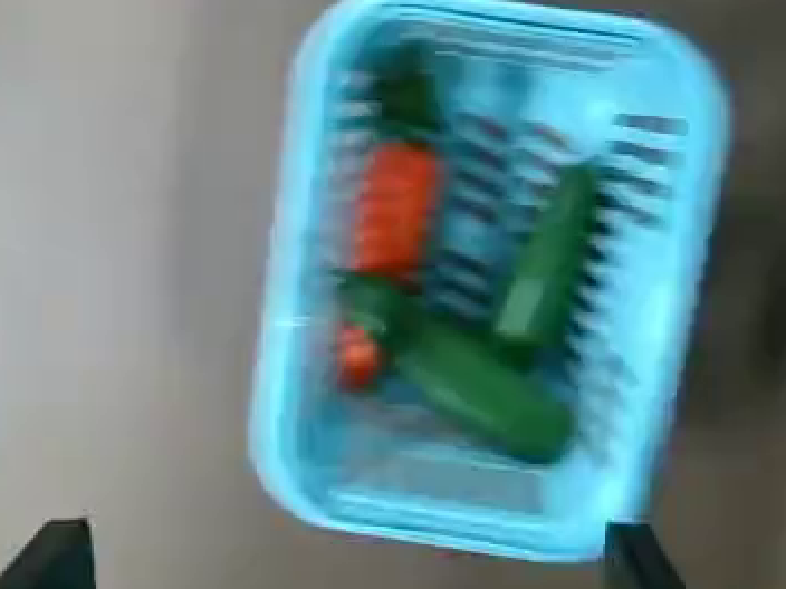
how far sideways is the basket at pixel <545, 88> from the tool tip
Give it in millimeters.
99 mm to the right.
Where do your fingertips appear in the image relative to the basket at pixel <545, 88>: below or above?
Below.
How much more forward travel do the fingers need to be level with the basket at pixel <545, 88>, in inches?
Approx. 16 in.
